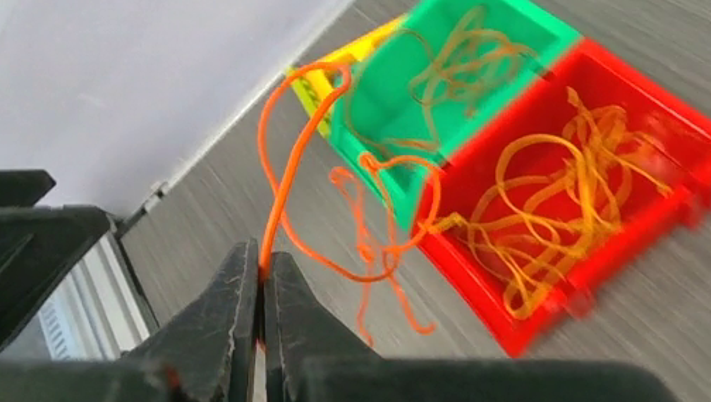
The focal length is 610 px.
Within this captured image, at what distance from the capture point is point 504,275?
1.529 ft

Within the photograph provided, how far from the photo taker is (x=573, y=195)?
45.6 cm

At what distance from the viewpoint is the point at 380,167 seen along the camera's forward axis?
0.50 m

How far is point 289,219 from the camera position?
57.5cm

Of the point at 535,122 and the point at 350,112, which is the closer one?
the point at 535,122

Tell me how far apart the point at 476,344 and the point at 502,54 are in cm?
22.4

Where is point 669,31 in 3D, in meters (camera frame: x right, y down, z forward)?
(0.229, -0.125, 0.481)

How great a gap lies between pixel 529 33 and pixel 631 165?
0.379ft

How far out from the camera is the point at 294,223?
0.57 meters

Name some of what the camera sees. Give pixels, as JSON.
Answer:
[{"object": "thin orange cable", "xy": [292, 154]}]

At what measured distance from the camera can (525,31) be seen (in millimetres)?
457

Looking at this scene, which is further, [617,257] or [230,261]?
[617,257]

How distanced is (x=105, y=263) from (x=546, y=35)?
50.4cm

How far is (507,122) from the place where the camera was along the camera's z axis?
427 mm

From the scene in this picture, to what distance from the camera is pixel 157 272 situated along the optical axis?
24.64 inches

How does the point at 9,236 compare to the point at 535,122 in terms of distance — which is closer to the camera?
the point at 9,236

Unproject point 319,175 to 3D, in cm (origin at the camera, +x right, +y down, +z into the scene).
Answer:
(-3.6, -2.4, 57.6)

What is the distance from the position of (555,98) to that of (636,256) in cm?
11.9
